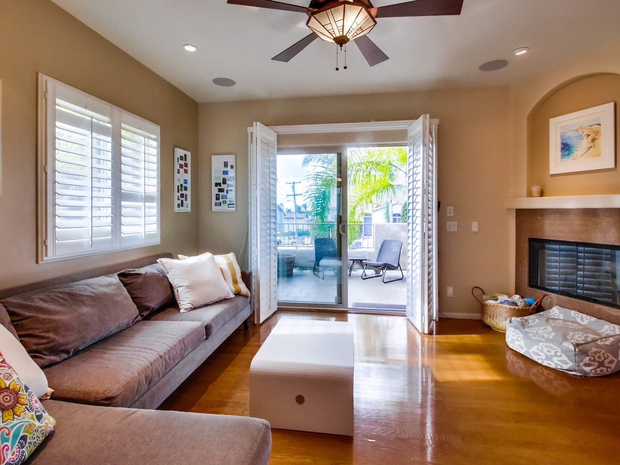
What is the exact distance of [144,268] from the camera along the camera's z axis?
259 cm

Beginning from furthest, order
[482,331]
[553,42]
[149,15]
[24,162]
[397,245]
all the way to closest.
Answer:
[397,245]
[482,331]
[553,42]
[149,15]
[24,162]

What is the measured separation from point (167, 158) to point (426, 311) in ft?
10.2

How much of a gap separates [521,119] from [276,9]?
2885mm

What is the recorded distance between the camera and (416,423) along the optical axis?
1836 millimetres

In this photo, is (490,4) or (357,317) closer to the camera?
(490,4)

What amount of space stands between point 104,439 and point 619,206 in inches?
141

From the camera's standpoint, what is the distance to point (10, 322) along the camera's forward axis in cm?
153

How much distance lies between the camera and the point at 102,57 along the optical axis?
246 centimetres

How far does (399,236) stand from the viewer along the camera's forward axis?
248 inches

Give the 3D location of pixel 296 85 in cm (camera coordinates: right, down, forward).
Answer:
(-15, -161, 348)

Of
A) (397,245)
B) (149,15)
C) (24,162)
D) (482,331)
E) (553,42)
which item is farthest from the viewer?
(397,245)

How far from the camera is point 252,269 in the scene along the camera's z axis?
336 centimetres

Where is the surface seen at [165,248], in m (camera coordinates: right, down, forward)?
(-1.51, 0.17, 3.29)

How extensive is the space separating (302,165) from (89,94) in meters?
2.30

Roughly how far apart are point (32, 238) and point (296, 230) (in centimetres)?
263

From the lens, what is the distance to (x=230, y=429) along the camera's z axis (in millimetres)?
1123

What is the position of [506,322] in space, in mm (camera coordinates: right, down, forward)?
(1886, 867, 3104)

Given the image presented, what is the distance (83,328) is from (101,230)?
3.01 feet

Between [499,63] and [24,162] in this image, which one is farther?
[499,63]

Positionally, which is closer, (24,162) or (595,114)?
(24,162)

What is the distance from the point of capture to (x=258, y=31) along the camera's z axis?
2.44m

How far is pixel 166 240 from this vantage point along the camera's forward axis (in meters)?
3.32
